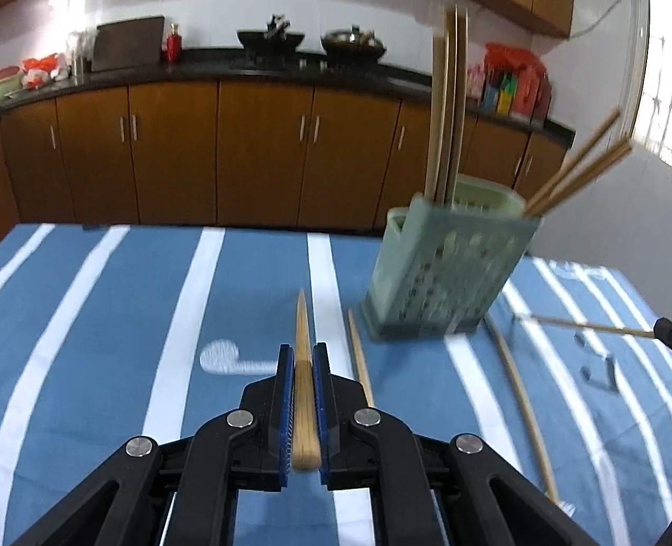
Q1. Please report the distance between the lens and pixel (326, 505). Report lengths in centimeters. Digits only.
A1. 17.4

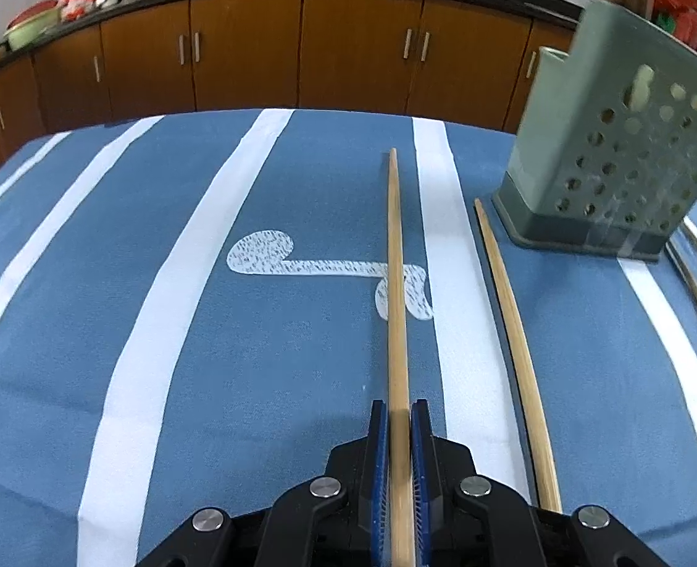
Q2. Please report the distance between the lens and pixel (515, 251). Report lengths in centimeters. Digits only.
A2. 19.7

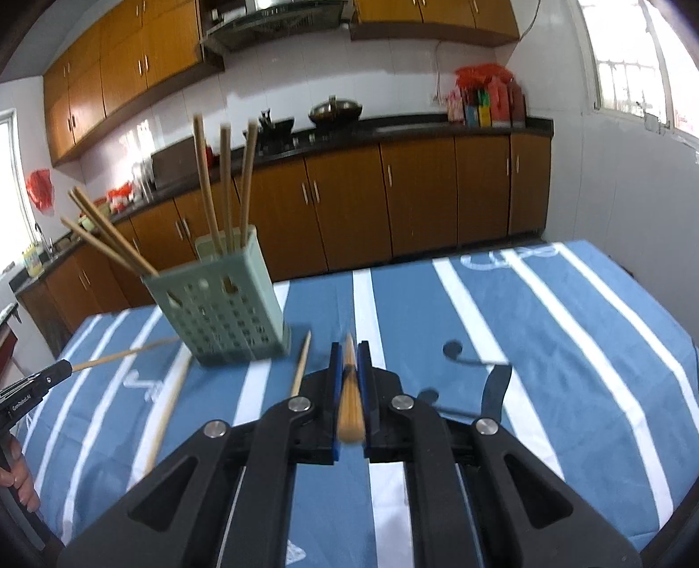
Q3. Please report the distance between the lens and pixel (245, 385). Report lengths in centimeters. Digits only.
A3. 27.9

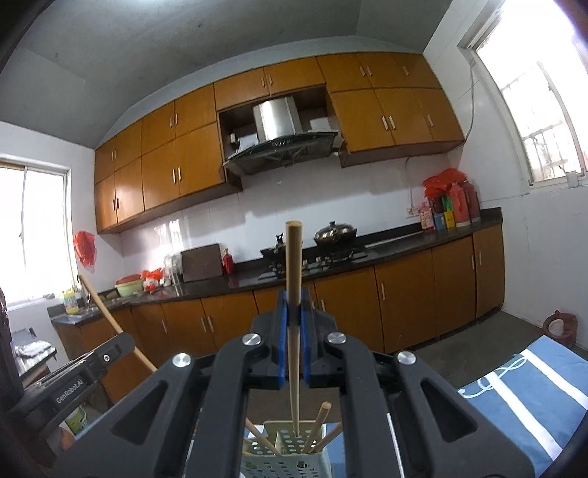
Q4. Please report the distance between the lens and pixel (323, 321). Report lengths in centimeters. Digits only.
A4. 9.3

